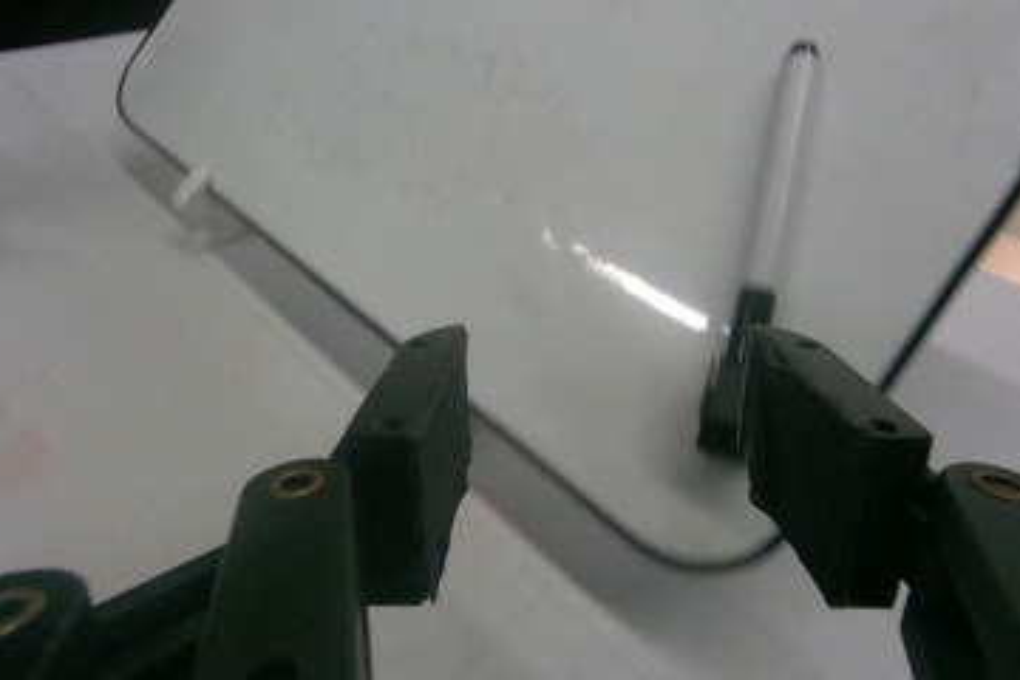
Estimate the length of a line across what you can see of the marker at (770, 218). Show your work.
Real size ~ 12.7 cm
Endpoints: (715, 451), (812, 41)
Apparent size = sqrt((812 - 715)**2 + (451 - 41)**2) = 421 px
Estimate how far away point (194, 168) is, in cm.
28.4
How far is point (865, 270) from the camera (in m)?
0.16
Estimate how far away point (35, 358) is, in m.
0.24
